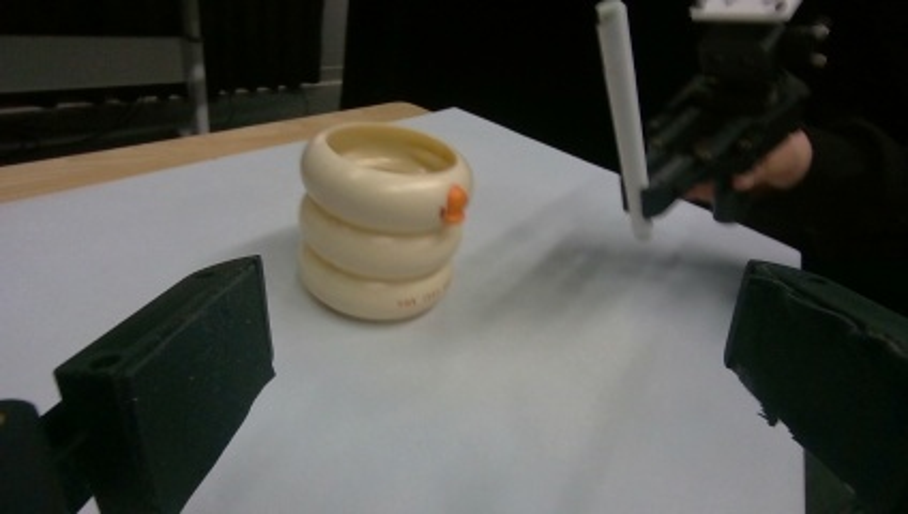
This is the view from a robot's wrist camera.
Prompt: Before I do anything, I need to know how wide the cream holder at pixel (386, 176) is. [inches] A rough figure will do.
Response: 4in

